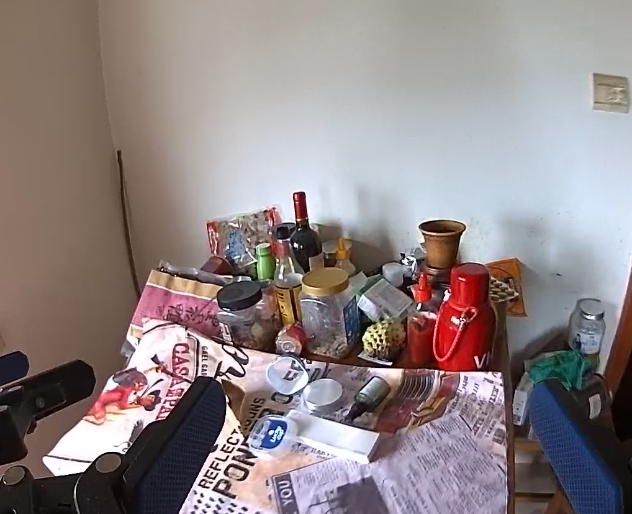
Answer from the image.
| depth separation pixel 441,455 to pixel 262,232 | 54 cm |
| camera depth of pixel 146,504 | 7 cm |
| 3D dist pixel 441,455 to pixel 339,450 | 14 cm |
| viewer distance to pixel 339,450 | 48 cm |
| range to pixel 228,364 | 71 cm |
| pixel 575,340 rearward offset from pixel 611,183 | 10 cm |
